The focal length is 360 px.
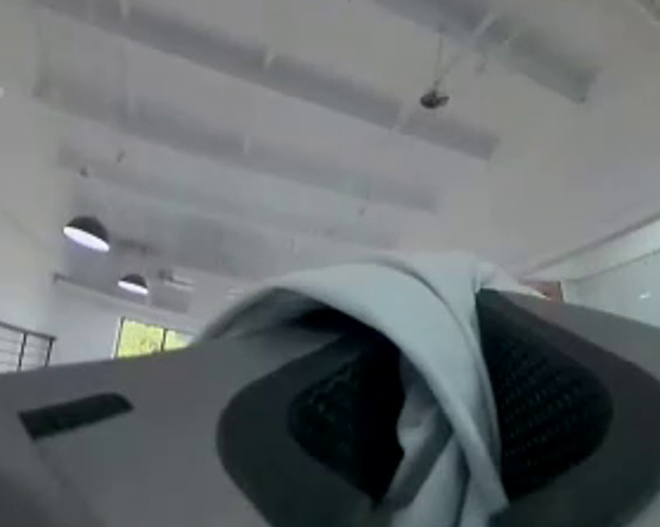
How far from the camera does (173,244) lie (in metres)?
6.930

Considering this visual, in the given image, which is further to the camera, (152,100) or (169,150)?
(169,150)

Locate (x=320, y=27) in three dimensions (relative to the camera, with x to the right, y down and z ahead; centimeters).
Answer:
(-19.2, -187.5, 257.0)

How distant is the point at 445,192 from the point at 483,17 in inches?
117.98

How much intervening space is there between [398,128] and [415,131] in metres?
0.222

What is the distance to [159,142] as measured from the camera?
4476mm

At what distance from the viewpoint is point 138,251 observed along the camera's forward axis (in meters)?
6.979

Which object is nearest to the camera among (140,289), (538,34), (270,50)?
(538,34)

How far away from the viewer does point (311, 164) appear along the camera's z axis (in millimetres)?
4576

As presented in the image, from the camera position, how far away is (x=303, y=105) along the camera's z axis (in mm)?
3547

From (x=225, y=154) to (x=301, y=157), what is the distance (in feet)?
3.097

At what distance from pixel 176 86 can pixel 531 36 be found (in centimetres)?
357.3

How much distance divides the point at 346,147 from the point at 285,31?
1.661 metres

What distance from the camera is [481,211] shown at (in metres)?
4.211

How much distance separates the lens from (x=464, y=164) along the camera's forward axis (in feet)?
13.554

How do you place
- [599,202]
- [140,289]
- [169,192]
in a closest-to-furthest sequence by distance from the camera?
[599,202], [169,192], [140,289]

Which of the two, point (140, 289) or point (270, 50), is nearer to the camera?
point (270, 50)

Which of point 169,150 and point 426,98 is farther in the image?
point 169,150

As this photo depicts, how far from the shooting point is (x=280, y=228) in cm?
620.2

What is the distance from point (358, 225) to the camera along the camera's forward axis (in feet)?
19.507

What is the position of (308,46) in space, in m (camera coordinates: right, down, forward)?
(-0.291, -1.827, 2.806)

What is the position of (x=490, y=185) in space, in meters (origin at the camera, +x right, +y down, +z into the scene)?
(1.914, -0.871, 3.991)

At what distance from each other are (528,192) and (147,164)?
491.7 cm
